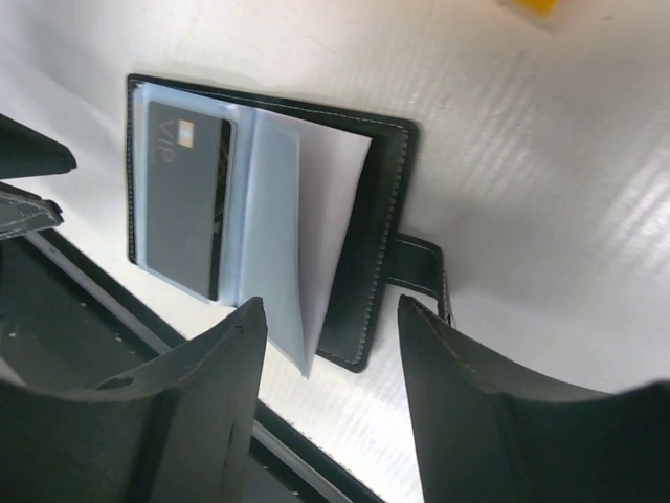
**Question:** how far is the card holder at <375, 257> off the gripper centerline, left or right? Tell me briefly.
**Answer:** I'd say 0.7 inches right.

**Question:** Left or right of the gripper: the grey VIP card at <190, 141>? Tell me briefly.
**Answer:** Left.

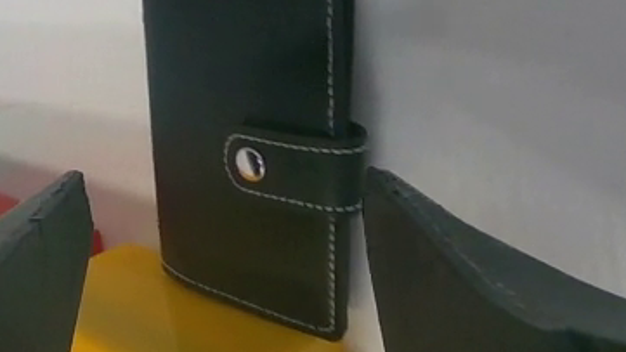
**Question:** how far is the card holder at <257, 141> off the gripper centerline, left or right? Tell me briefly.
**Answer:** I'd say 0.3 inches right.

